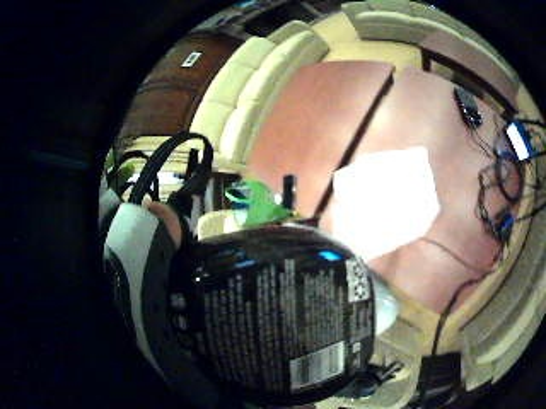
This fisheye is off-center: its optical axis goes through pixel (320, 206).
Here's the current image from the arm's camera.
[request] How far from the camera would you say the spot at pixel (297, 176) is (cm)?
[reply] 47.2 cm
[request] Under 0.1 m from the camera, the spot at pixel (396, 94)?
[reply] no
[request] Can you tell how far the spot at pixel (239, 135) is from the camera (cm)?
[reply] 75.1 cm
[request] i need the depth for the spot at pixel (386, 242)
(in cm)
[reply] 32.3 cm
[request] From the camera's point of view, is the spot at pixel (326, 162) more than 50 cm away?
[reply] no
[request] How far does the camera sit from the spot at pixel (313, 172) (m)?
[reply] 0.440 m
